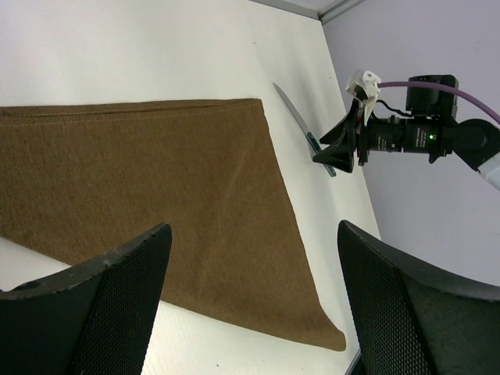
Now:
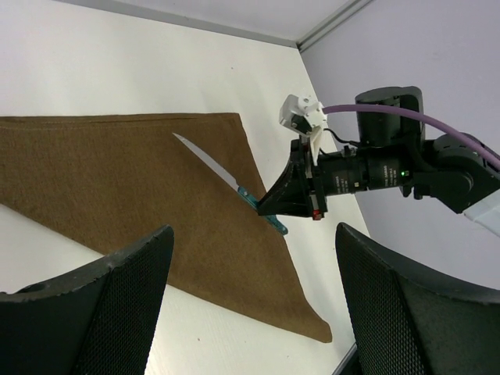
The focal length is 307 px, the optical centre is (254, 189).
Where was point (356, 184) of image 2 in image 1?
moved
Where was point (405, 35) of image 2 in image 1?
[445, 17]
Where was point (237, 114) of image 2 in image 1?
[260, 100]
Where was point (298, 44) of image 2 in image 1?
[320, 15]
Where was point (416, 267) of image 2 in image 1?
on the gripper
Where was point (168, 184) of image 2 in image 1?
[186, 189]
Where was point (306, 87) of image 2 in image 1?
[328, 64]
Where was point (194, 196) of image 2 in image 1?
[214, 202]
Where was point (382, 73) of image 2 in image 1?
[412, 58]
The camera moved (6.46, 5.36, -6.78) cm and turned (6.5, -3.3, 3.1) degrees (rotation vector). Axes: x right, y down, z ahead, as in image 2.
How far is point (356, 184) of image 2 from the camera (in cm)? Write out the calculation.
In image 1: it moved, so can't triangulate
Estimated depth: about 38.1 cm
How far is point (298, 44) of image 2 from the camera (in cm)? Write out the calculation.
In image 1: (320, 15)
Lens distortion: small
With the camera's turn undone = (320, 15) rotated by (-6.5, 3.3, -3.1) degrees = (326, 53)
Shift in x = 326 - 298 = 28 px
Pixels from centre = 326 - 254 = 72 px
Depth = (focal length * move right - pixels from centre * move ahead) / shift = (307 * 6.46 - 72 * (-6.78)) / 28 = (1983.22 - (-488.16)) / 28 = 2471.38 / 28 = 88.3 cm
